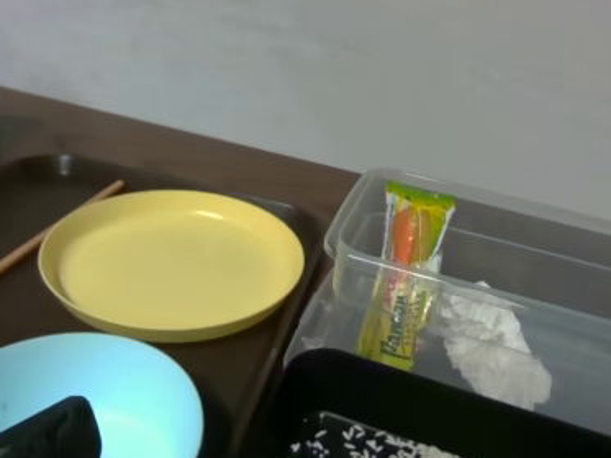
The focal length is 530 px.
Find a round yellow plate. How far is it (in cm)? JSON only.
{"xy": [169, 265], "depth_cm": 40.1}
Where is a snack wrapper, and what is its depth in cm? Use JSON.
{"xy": [421, 210], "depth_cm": 35.4}
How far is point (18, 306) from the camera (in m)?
0.339
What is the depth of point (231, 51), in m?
0.592
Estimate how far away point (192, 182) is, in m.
0.515
